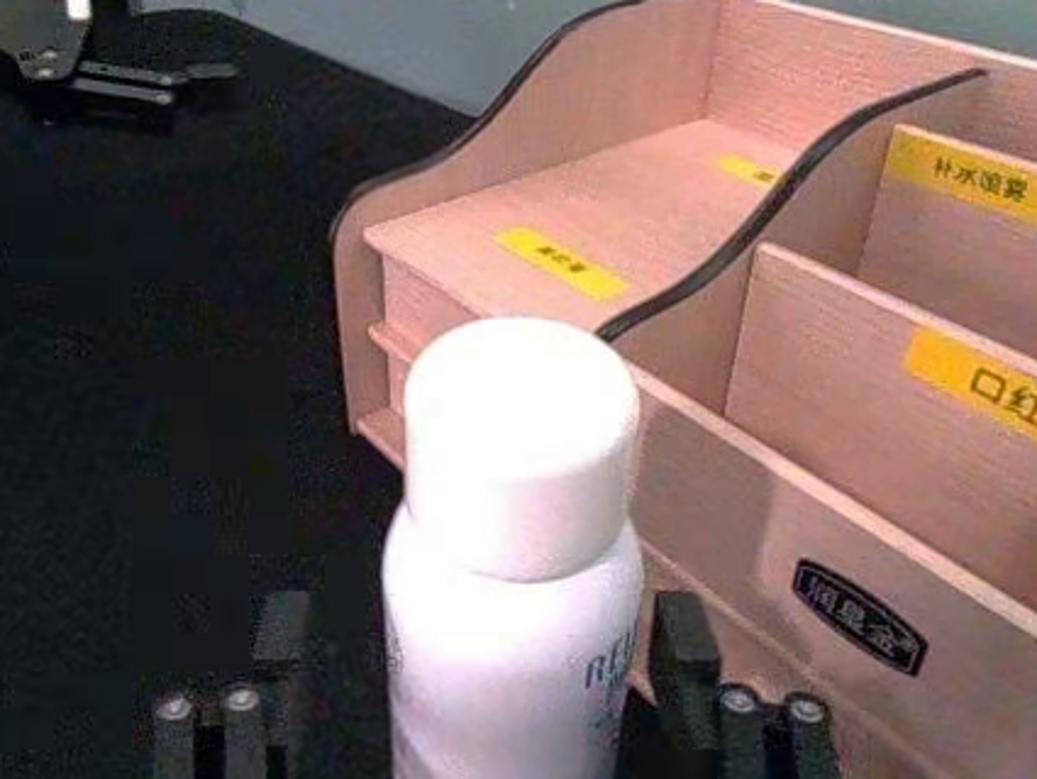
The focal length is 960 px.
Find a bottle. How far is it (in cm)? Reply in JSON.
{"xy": [511, 550], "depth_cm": 13.7}
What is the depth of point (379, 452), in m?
0.351
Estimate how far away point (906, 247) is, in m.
0.291
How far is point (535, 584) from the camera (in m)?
0.142
